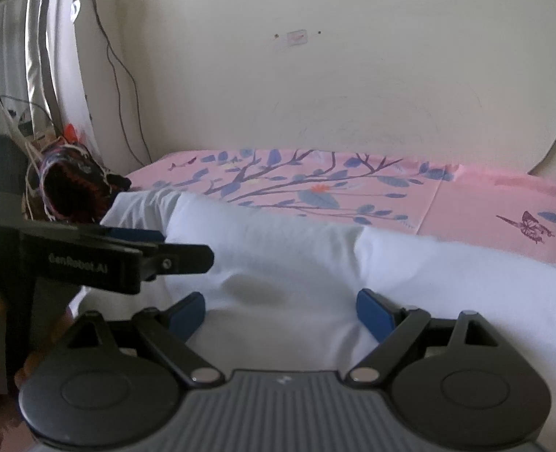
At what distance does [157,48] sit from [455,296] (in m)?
0.770

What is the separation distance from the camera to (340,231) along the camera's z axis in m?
0.189

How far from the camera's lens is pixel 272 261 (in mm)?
182

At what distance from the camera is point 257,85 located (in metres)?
0.468

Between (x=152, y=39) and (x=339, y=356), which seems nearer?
(x=339, y=356)

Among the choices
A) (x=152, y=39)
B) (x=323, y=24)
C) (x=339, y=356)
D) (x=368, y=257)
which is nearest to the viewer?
(x=339, y=356)

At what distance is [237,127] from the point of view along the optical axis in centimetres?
55.3

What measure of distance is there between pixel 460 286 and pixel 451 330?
5.7cm

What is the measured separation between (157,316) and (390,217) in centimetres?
24.4

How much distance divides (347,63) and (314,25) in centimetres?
8.8

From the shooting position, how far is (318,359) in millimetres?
134

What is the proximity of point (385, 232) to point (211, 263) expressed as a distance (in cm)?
11.9

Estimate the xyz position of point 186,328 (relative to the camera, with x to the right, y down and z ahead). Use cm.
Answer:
(-3.9, 4.3, 10.5)

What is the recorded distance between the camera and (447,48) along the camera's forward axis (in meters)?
0.256

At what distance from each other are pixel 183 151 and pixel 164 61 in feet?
0.853

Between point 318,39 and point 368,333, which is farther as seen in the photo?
point 318,39

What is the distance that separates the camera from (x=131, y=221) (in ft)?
0.887

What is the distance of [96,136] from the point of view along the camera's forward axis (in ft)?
2.018

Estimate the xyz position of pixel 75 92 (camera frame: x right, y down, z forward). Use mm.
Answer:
(-613, -407, 571)

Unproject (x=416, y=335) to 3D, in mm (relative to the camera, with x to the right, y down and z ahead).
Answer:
(43, 34, 70)

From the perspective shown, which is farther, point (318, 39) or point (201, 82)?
point (201, 82)

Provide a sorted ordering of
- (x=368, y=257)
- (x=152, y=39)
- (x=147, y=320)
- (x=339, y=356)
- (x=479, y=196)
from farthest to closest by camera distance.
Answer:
(x=152, y=39), (x=479, y=196), (x=368, y=257), (x=339, y=356), (x=147, y=320)

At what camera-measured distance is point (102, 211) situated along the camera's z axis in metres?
0.346
